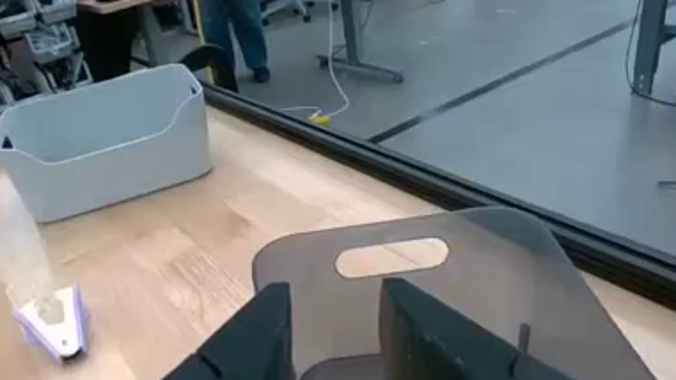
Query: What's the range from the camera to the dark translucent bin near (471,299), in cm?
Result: 26.3 centimeters
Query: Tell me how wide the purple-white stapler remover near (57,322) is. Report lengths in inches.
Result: 1.4 inches
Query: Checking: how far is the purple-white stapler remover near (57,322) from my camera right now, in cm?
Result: 37.8 centimeters
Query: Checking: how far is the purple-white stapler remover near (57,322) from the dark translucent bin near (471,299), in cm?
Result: 26.3 centimeters
